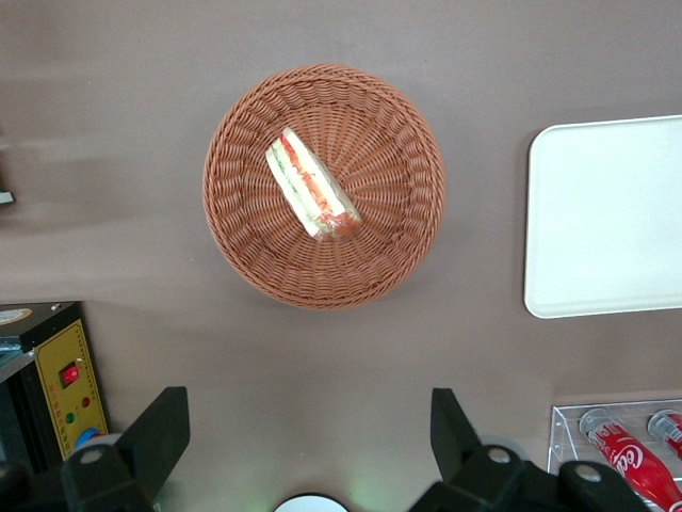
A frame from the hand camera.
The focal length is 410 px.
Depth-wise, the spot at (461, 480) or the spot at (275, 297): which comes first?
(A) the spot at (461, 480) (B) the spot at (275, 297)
A
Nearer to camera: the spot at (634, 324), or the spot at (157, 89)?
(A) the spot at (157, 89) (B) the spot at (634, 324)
A
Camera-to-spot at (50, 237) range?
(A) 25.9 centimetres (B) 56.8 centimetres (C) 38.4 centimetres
B
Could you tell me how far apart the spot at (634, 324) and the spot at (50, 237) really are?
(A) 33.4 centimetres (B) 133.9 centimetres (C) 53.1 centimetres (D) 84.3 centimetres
D
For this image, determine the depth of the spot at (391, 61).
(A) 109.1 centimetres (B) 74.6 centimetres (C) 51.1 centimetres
C
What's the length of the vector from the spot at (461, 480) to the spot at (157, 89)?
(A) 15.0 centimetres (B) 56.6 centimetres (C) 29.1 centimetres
B
